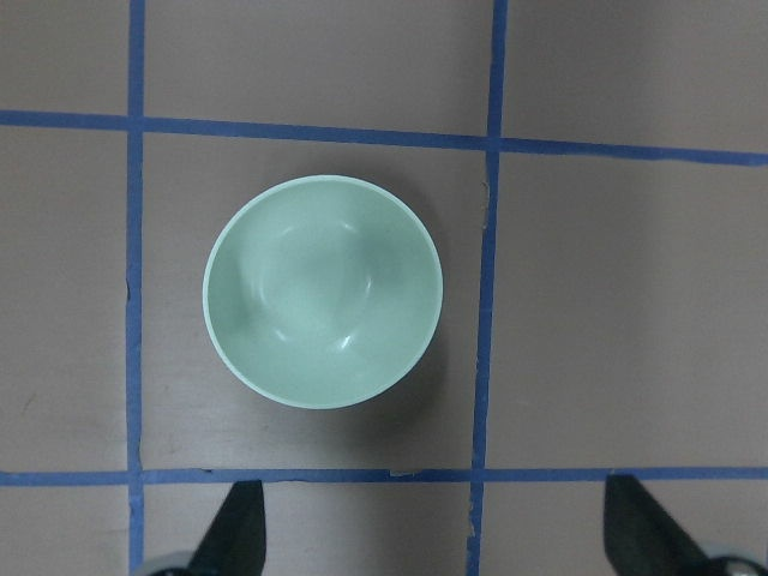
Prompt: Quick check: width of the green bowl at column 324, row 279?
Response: around 14.7 centimetres

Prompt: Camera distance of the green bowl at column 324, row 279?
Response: around 39.4 centimetres

